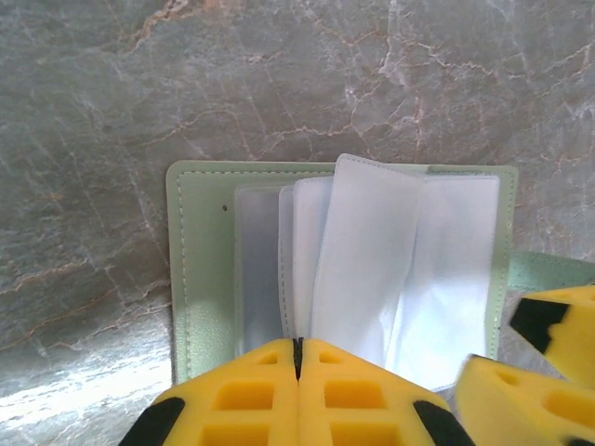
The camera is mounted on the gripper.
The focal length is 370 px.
| the card holder at x=198, y=280-the spot at x=542, y=124 closer to camera | card holder at x=198, y=280 |
| the spot at x=279, y=96 depth (centimeters) | 11.7 |
| camera-to-table at x=280, y=74 distance (centimeters) | 11.6 |
| distance the table at x=280, y=74 to the card holder at x=198, y=280 (centimeters) | 7.0 |
| the spot at x=287, y=40 observed depth (centimeters) | 11.5 |
